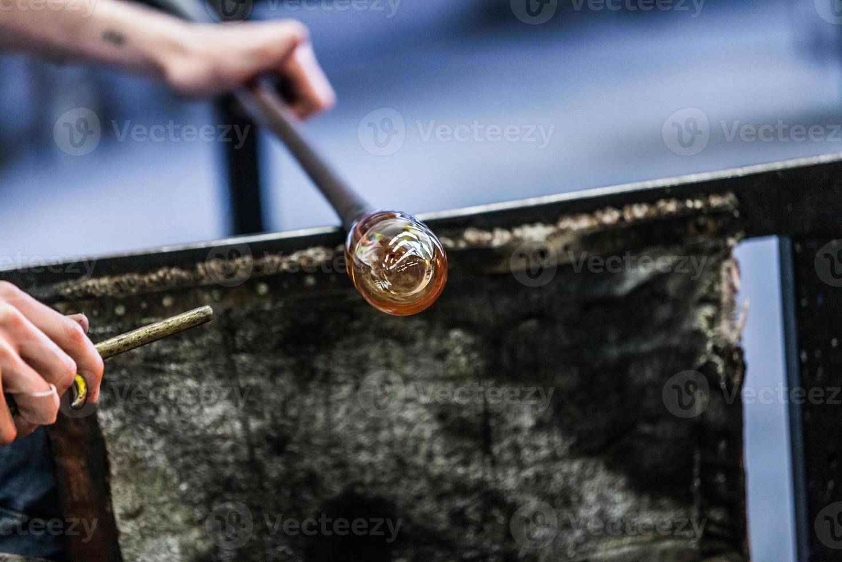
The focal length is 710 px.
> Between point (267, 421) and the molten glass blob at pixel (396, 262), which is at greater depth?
Point (267, 421)
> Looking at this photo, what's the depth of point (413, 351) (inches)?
Roughly 27.8 in
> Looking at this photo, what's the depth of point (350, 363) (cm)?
Roughly 69.5 cm
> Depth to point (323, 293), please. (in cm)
Roughly 68.4 cm
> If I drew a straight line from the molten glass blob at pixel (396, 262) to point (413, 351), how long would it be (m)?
Roughly 0.247 m
